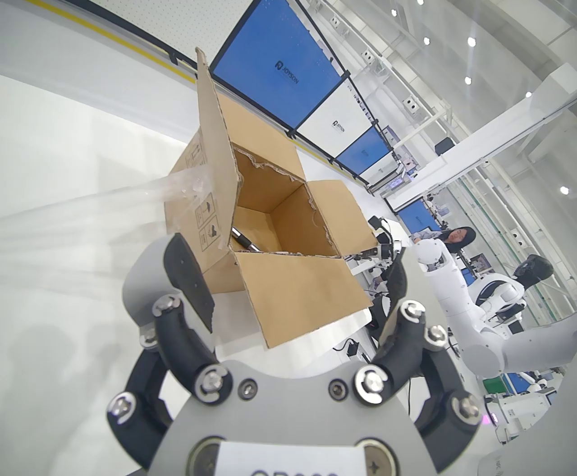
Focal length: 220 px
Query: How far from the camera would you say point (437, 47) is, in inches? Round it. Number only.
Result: 198
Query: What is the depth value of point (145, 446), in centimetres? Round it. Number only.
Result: 6
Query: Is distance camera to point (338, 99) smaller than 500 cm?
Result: Yes
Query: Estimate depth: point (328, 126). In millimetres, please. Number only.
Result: 3431
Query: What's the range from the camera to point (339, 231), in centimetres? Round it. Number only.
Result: 53
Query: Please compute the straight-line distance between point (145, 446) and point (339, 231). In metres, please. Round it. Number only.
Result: 0.51
